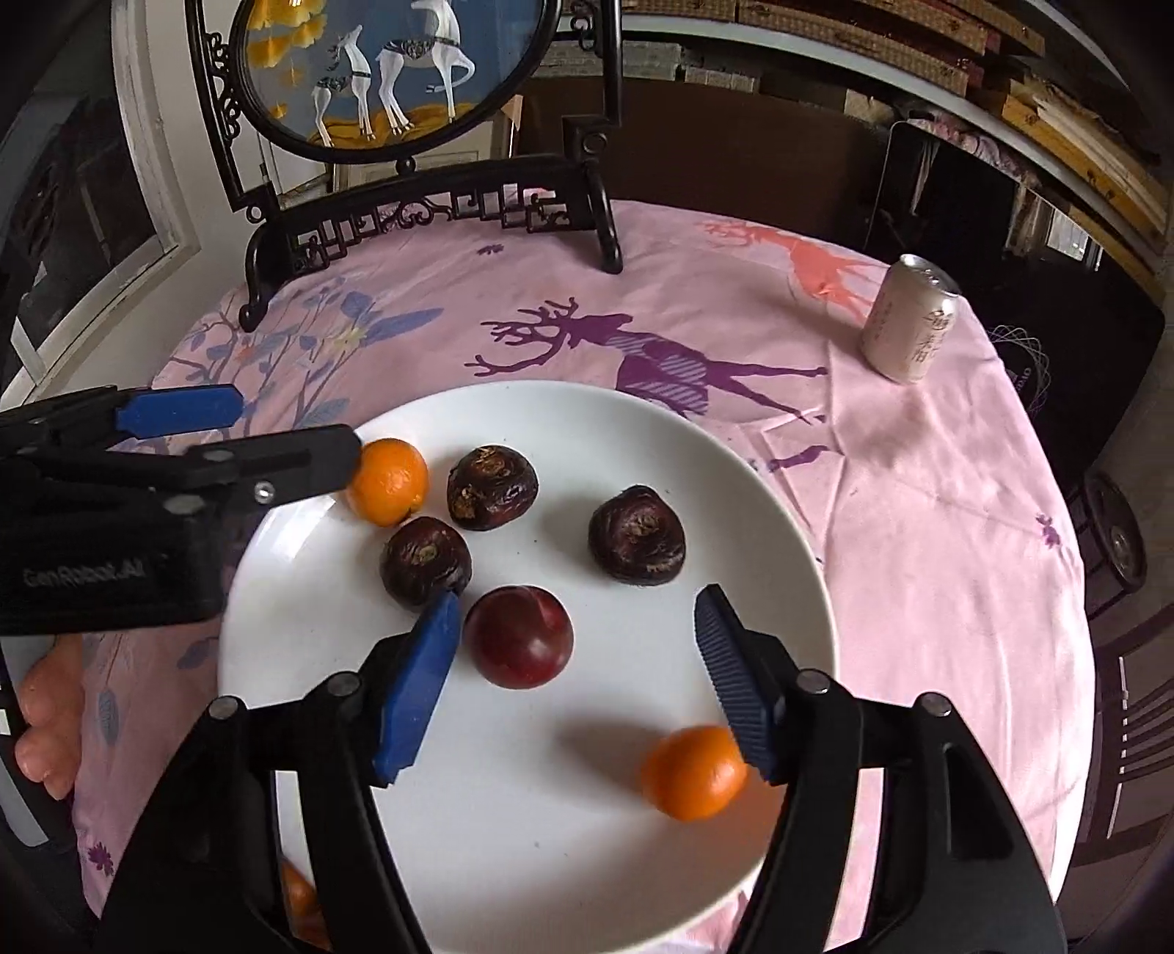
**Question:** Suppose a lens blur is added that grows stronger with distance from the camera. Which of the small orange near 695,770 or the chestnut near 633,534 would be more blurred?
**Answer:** the chestnut

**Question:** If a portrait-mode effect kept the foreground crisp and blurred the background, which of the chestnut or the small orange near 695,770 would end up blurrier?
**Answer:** the chestnut

